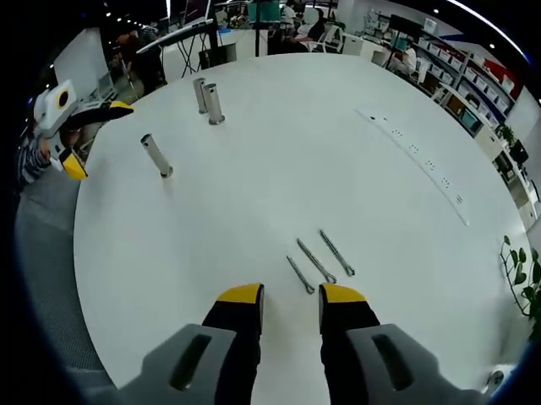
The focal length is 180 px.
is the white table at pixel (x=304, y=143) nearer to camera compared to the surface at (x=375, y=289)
Nope.

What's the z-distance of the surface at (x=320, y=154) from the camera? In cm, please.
Approx. 21.5 centimeters.

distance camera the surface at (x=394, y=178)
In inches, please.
Approx. 8.0 inches.

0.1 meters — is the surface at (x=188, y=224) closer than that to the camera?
Nope.

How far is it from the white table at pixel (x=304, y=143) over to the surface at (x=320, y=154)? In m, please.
Approx. 0.027 meters.

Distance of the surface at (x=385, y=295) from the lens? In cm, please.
Approx. 13.5 centimeters.

